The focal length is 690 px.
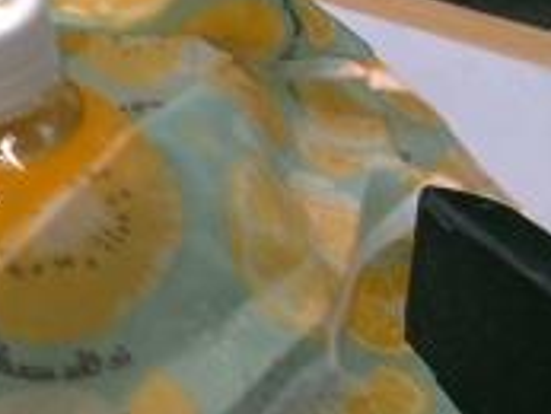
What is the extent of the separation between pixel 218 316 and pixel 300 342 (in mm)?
17

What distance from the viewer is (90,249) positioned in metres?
0.130

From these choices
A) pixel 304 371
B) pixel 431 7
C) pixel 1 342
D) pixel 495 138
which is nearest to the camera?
pixel 1 342

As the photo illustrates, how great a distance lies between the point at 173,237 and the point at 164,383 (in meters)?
0.029

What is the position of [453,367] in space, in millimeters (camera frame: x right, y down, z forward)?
(22, 20, 93)

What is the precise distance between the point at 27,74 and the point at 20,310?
0.148ft

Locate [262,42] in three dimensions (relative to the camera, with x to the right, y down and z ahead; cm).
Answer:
(-0.4, -4.6, 19.7)

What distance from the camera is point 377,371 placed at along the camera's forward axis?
0.609 feet

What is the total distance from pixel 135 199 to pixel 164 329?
0.027m

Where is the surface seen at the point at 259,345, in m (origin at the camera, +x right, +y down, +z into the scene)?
(-0.004, 0.028, 0.143)

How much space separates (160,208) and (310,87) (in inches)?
3.89

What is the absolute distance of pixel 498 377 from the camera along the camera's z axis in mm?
84

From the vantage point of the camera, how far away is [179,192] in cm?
14.0

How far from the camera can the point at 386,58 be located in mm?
404

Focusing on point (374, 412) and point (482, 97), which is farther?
point (482, 97)

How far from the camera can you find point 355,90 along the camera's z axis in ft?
0.755

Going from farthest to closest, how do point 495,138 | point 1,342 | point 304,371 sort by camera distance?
1. point 495,138
2. point 304,371
3. point 1,342

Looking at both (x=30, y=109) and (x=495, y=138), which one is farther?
(x=495, y=138)

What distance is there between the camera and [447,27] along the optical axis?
1.442 feet

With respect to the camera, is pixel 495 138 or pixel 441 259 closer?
pixel 441 259

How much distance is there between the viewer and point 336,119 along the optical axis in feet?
0.739

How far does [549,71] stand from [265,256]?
298 millimetres

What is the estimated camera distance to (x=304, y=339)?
0.145 m
